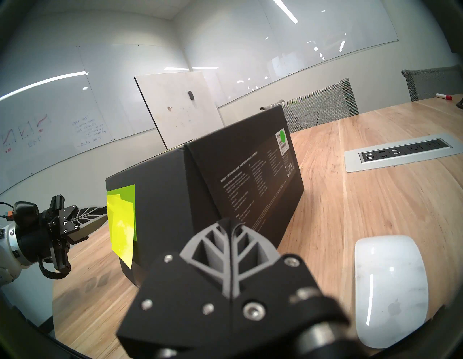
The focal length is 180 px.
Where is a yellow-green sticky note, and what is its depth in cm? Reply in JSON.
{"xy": [121, 230], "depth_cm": 20.8}
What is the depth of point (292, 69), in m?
2.233
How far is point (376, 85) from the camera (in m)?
1.803
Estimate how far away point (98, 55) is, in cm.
170.9
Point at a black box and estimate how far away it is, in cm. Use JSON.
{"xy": [240, 172], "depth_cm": 16.6}
